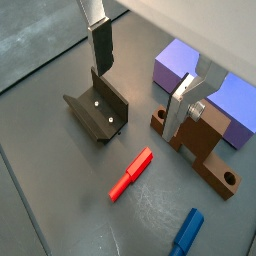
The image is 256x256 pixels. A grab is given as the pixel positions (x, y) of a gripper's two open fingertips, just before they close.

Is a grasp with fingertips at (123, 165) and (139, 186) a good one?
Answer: Yes

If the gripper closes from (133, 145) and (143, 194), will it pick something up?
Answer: Yes

